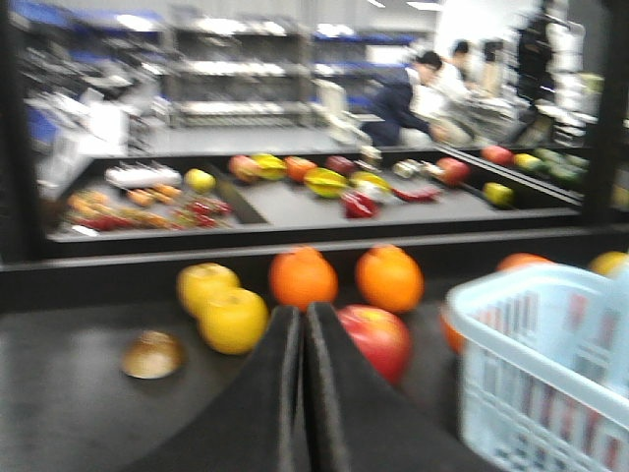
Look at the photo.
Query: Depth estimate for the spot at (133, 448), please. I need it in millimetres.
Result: About 468 millimetres.
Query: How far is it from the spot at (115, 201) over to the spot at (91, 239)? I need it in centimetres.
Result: About 45.4 centimetres.
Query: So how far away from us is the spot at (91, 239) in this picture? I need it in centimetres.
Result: About 81.5 centimetres.
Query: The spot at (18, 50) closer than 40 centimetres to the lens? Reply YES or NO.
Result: NO.
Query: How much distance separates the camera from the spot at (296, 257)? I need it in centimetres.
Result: About 73.0 centimetres.
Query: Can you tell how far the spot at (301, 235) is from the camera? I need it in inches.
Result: About 35.2 inches.
